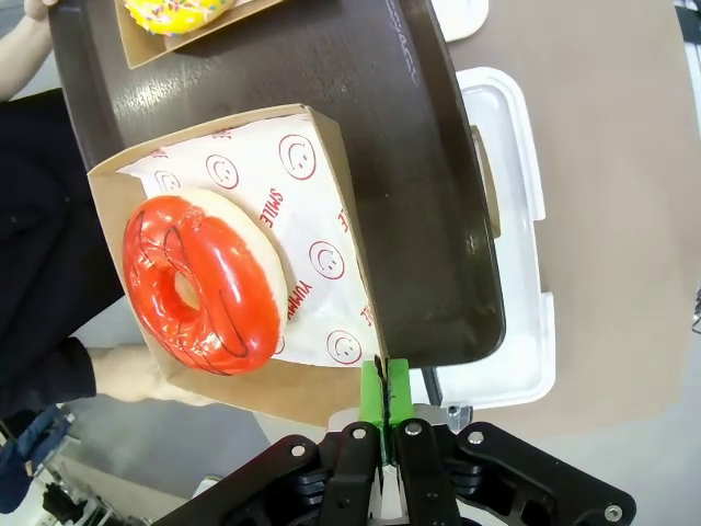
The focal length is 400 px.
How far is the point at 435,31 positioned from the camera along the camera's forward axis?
177mm

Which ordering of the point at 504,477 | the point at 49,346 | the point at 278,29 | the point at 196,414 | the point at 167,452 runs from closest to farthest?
1. the point at 504,477
2. the point at 278,29
3. the point at 49,346
4. the point at 196,414
5. the point at 167,452

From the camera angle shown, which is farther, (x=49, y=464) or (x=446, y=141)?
(x=49, y=464)

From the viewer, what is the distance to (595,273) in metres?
0.452

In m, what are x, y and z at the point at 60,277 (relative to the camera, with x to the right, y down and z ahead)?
(-0.410, 0.014, 0.460)

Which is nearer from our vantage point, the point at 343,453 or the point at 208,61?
the point at 343,453

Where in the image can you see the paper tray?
(317,164)

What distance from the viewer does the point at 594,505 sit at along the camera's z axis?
6.7 centimetres

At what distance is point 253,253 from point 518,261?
394mm

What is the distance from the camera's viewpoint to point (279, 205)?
16.1cm

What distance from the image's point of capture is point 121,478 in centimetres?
344.8

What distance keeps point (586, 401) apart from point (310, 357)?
0.550 meters

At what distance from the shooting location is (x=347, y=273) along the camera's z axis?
16.9 centimetres

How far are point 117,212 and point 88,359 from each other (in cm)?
42.1

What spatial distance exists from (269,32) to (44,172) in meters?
0.455

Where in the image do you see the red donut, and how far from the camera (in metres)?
[204,284], 0.152 metres

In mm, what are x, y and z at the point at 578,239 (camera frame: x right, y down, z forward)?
(287, -36, 440)

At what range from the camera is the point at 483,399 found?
0.557 metres

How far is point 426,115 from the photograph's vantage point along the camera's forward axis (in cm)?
19.9
